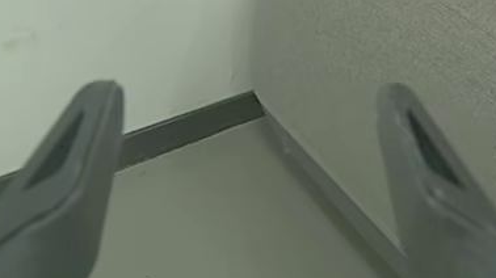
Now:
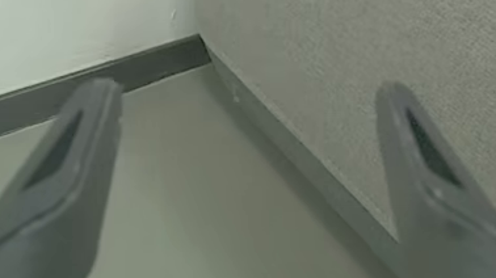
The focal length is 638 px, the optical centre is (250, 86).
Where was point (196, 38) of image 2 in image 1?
[250, 94]
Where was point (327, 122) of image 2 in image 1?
[361, 172]
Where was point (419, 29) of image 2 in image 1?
[431, 93]
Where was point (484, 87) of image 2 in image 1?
[486, 143]
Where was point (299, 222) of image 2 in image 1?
[346, 262]
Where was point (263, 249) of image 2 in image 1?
out of view
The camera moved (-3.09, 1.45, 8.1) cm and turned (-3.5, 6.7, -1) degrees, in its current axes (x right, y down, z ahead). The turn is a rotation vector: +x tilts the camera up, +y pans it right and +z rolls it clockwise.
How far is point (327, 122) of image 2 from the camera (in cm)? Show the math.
Same point in image 1: (361, 172)
Lens distortion: small
Corrected for the turn = (361, 172) rotated by (3.5, -6.7, 1) degrees = (284, 133)
Shift in x = 284 - 327 = -43 px
Pixels from centre = 284 - 250 = 34 px
Depth = (focal length · move right - pixels from centre · move ahead) / shift = (638 · (-3.09) - 34 · 8.1) / (-43) = (-1971.42 - 275.4) / (-43) = -2246.82 / (-43) = 52.3 cm
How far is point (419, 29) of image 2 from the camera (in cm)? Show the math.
Same point in image 1: (431, 93)
Lens distortion: small
Corrected for the turn = (431, 93) rotated by (3.5, -6.7, 1) degrees = (353, 57)
Shift in x = 353 - 419 = -66 px
Pixels from centre = 353 - 250 = 103 px
Depth = (focal length · move right - pixels from centre · move ahead) / shift = (638 · (-3.09) - 103 · 8.1) / (-66) = (-1971.42 - 834.3) / (-66) = -2805.72 / (-66) = 42.5 cm
